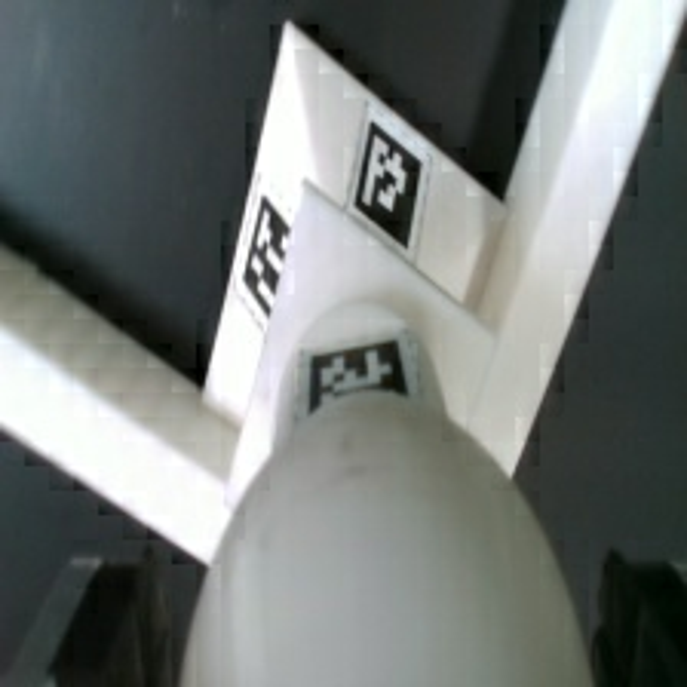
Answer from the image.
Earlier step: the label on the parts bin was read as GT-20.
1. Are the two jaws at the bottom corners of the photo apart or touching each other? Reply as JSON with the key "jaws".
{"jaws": "apart"}
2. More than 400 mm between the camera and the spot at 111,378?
no
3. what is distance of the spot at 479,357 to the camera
~125 mm
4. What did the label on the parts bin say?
GT-20
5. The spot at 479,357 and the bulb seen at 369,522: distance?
~77 mm
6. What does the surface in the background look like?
A plain dark grey surface
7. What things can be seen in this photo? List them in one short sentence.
There is a large rounded white object, an angular white piece, black-and-white square markers, two long white bars and two dark gripper fingers.
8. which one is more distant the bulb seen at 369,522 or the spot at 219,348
the spot at 219,348
